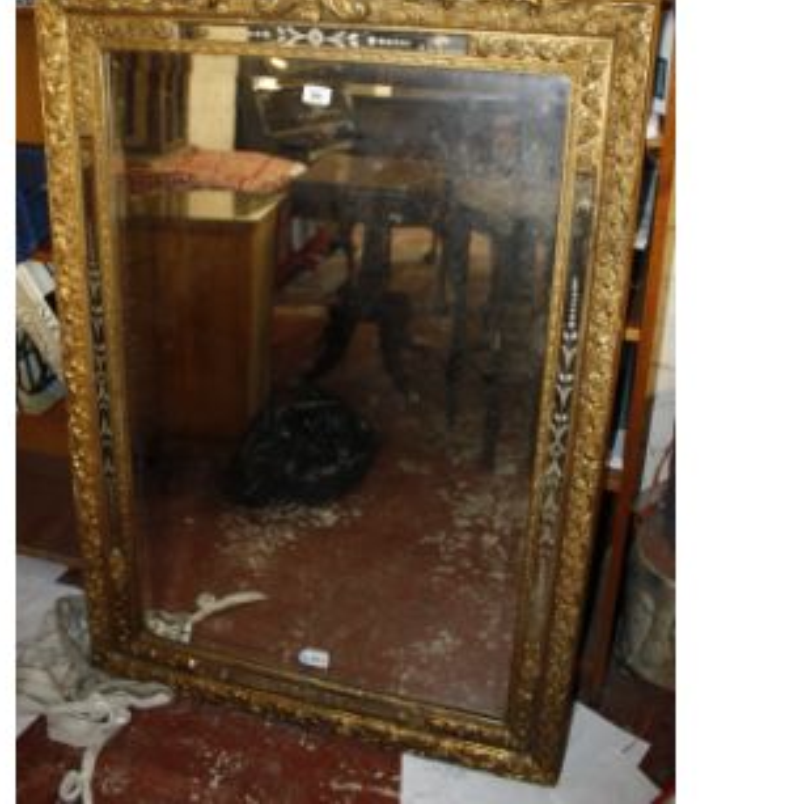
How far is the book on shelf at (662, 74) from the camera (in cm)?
129.5
